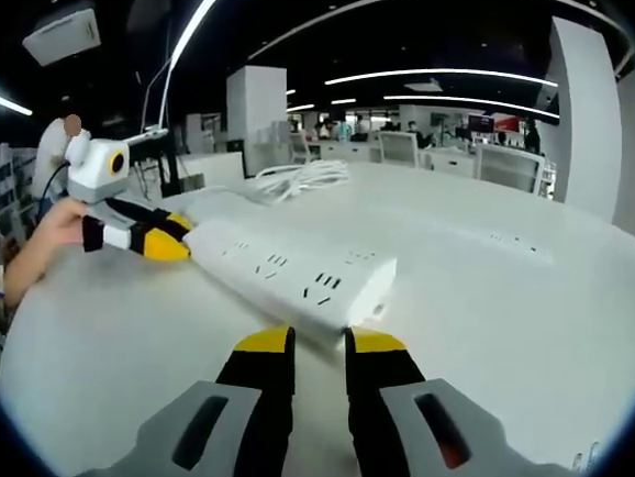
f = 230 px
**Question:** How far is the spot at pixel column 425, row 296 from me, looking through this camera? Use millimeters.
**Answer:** I'd estimate 176 millimeters.

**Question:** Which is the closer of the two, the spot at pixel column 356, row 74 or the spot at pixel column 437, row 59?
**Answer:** The nearer one is the spot at pixel column 437, row 59.

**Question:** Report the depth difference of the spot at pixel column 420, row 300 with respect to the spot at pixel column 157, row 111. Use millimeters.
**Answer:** Around -321 millimeters, I think.

